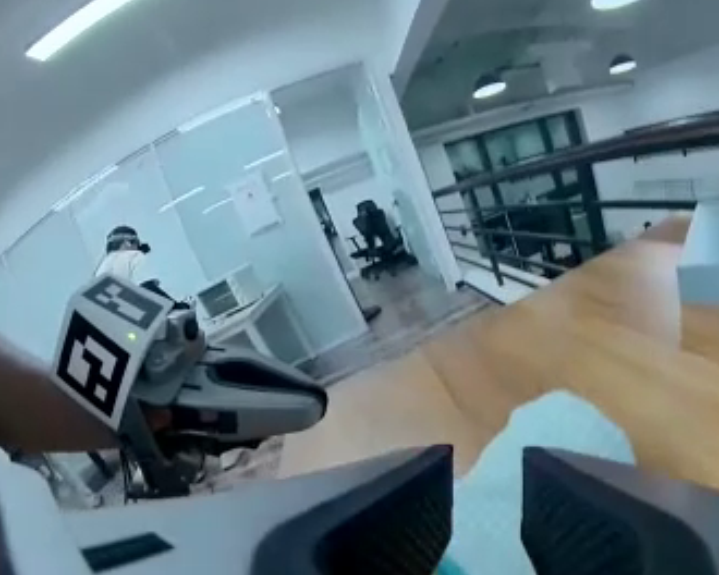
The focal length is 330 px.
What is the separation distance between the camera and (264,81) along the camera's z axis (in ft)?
9.11

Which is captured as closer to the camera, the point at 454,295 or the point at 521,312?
the point at 521,312

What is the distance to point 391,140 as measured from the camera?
2.90m

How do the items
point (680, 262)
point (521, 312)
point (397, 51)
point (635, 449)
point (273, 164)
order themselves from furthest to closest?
point (273, 164), point (397, 51), point (521, 312), point (680, 262), point (635, 449)

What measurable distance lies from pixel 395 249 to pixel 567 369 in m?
4.94

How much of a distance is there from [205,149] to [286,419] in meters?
3.23

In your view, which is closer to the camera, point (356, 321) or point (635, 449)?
point (635, 449)

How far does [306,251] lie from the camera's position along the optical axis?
10.122 ft

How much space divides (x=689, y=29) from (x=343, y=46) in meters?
5.86

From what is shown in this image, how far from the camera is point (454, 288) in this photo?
3180 mm

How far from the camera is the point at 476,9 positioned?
3.66 meters

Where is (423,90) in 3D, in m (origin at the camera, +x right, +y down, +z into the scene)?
(0.829, -3.176, 4.848)

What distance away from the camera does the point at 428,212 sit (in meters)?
3.01

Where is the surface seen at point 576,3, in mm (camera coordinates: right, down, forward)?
(2896, -4596, 3413)

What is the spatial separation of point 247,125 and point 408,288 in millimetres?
2459

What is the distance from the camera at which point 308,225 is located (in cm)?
304.0

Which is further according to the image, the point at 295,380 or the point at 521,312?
the point at 521,312

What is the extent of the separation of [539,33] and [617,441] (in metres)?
6.56

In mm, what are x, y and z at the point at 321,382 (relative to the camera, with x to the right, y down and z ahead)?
(-317, 734, 2675)

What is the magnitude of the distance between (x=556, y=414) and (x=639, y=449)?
87mm

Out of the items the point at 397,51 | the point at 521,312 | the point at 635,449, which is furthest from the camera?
the point at 397,51

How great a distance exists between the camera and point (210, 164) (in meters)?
2.92

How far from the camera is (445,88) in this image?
15.743ft
